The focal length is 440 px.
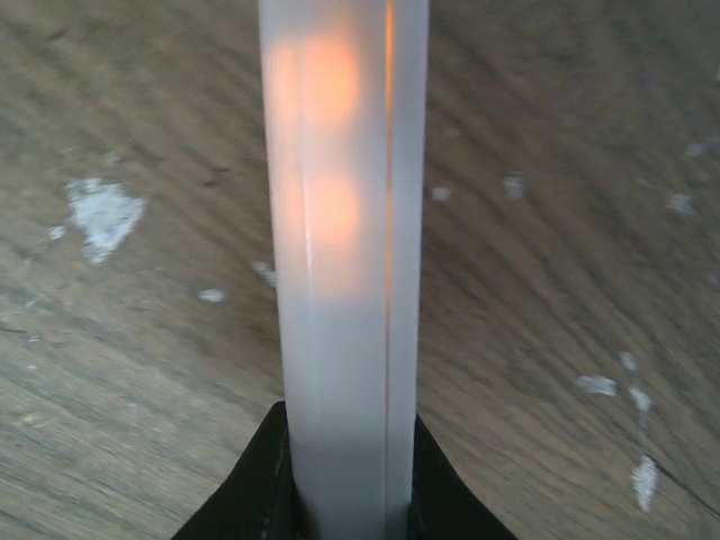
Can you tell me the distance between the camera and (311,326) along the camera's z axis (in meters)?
0.051

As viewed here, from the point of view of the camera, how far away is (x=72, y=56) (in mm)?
99

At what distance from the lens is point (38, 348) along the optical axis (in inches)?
4.25

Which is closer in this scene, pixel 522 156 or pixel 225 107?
pixel 225 107

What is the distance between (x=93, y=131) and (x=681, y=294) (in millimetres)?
188

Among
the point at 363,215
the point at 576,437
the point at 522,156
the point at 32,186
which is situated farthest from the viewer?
the point at 576,437

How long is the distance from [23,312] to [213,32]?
0.082 metres

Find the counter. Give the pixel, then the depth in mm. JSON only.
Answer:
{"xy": [114, 339], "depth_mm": 112}

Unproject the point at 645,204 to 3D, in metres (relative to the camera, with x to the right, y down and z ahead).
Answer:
(0.094, -0.022, 0.142)

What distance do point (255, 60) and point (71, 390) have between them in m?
0.096

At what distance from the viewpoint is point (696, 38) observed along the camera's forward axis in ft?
0.444

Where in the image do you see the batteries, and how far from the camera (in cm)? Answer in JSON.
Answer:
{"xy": [334, 147], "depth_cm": 4.4}

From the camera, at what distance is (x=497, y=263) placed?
13.4 centimetres

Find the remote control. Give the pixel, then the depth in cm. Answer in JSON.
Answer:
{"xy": [343, 259], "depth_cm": 4.8}

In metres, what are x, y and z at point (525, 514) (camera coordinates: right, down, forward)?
(0.060, 0.087, 0.155)

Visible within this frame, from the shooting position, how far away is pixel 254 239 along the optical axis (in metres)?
0.116

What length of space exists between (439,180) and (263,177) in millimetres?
49

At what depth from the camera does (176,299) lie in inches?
4.47

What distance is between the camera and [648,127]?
13.7 cm

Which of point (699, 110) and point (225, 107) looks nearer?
point (225, 107)
